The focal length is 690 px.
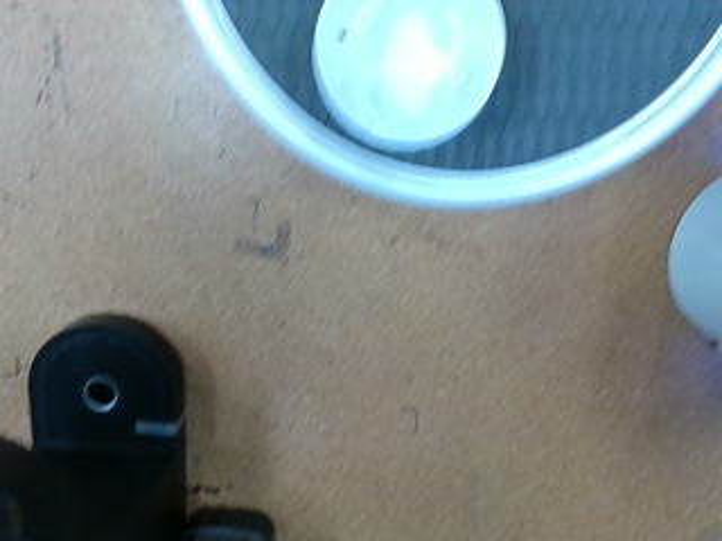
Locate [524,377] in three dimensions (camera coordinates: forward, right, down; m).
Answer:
(0.576, 0.127, 0.090)

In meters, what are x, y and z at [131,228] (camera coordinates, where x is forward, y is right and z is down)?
(0.553, -0.192, -0.032)

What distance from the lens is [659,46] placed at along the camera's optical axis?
338mm

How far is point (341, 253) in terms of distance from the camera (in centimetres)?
55.4

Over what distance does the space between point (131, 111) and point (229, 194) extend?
3.73 inches

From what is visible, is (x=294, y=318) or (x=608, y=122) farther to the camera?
(x=294, y=318)

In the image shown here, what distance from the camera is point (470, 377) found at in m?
0.578

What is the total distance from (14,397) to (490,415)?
407 millimetres

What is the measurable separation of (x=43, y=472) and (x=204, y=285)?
21.0cm

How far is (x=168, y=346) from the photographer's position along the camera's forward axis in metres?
0.573

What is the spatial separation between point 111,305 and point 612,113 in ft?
1.367

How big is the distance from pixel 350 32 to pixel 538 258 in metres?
0.320

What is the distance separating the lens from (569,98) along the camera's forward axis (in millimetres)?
347

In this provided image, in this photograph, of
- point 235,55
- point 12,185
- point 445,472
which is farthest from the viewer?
point 445,472

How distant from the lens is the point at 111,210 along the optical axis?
0.550m

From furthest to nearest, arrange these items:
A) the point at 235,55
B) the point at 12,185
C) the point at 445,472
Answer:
the point at 445,472
the point at 12,185
the point at 235,55

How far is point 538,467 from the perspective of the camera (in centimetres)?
59.7

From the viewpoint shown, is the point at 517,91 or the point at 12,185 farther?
the point at 12,185

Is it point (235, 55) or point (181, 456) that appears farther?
point (181, 456)

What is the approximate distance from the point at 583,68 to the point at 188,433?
43.9 cm

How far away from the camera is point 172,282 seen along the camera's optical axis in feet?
1.851

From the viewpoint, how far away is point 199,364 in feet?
1.908

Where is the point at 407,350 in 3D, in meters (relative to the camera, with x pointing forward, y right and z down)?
(0.573, 0.029, 0.068)
